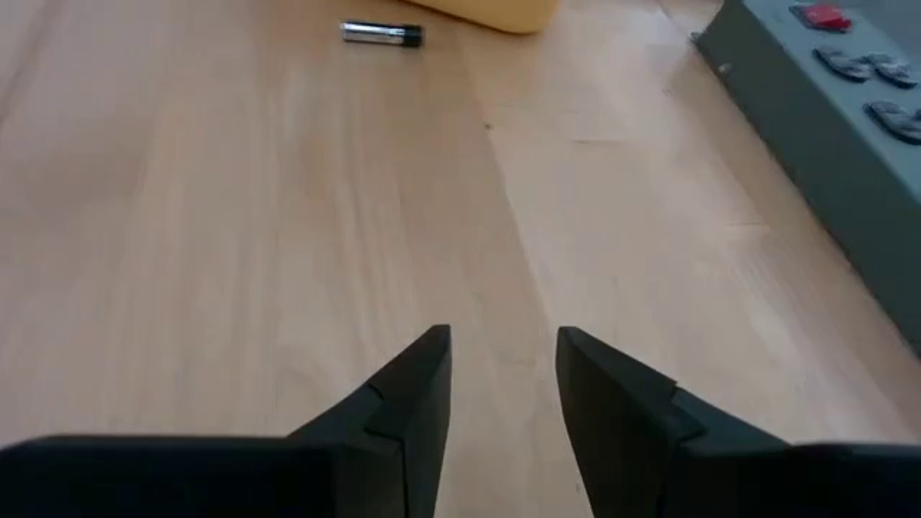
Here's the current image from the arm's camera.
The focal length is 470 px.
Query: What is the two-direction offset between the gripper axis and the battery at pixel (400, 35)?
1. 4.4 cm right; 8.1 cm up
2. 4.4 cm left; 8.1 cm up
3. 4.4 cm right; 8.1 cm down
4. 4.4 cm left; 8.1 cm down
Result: 2
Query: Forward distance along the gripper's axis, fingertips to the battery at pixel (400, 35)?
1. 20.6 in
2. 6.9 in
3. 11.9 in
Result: 2
